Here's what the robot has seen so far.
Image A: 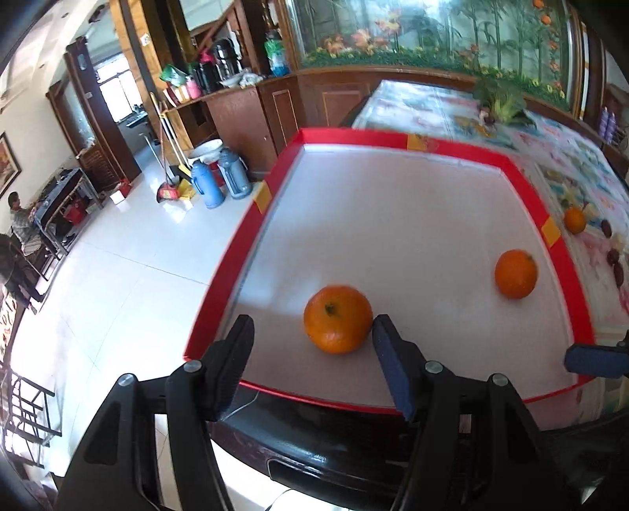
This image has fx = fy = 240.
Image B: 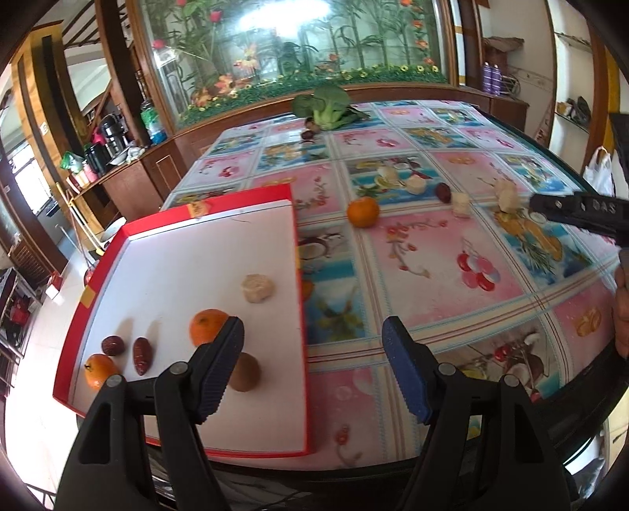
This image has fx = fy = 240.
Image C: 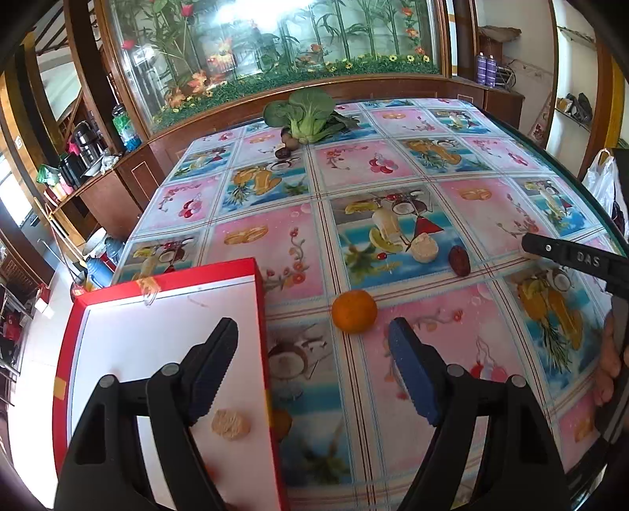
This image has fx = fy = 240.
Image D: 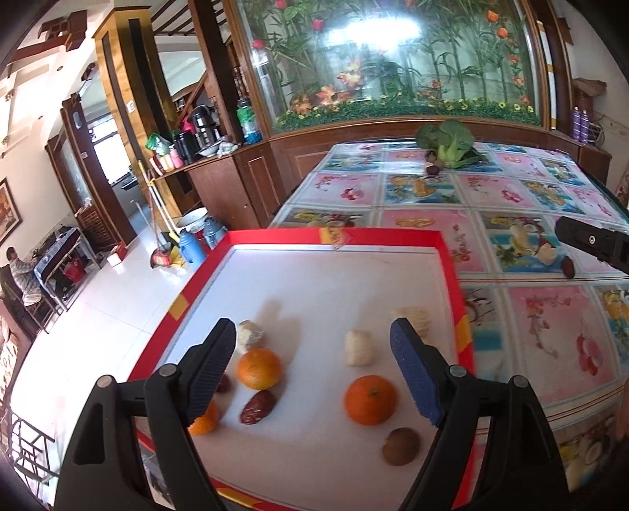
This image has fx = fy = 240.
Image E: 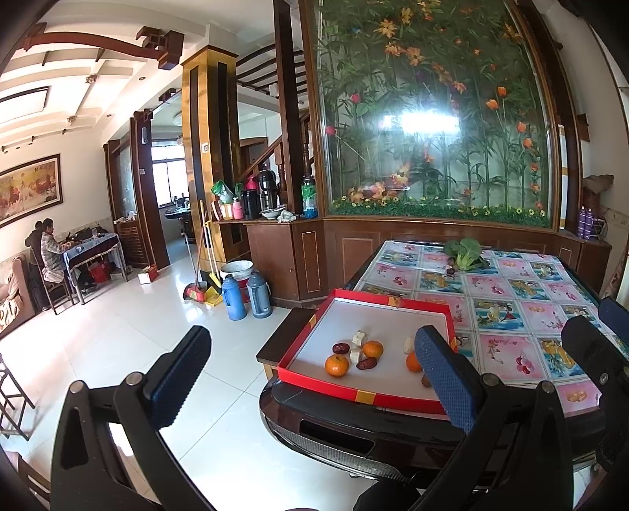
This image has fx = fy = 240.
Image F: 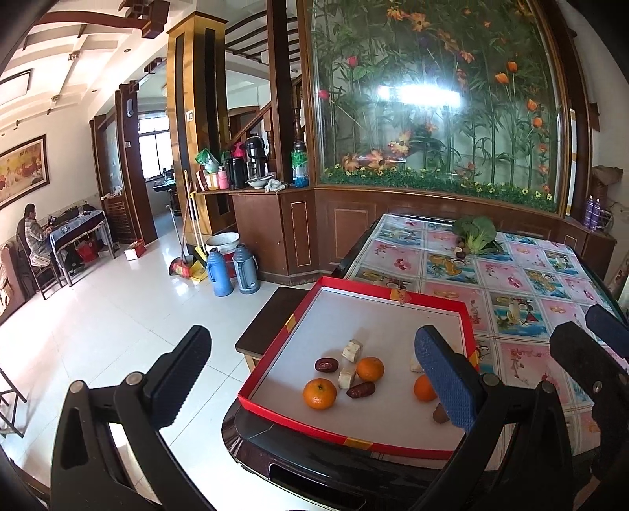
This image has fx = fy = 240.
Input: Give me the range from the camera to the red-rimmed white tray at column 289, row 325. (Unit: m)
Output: That's 0.310 m.
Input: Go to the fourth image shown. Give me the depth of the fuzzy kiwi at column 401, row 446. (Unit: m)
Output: It's roughly 0.095 m from the lens.
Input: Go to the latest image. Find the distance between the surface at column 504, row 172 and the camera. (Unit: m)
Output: Somewhere near 1.065 m.
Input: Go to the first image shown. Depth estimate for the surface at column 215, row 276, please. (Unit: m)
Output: Close to 0.136 m.
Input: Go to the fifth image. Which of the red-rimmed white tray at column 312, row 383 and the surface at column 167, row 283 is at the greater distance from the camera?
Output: The surface at column 167, row 283 is further.
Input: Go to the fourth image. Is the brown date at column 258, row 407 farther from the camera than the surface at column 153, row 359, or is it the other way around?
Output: The surface at column 153, row 359 sits farther back.
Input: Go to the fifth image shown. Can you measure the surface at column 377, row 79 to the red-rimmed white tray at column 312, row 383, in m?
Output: That's roughly 1.721 m.
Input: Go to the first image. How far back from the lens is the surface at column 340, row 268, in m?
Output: About 0.154 m.
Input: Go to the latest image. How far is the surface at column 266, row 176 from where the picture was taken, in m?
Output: I'd say 1.566 m.
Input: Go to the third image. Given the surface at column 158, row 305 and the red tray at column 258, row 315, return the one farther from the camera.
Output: I'd go with the surface at column 158, row 305.
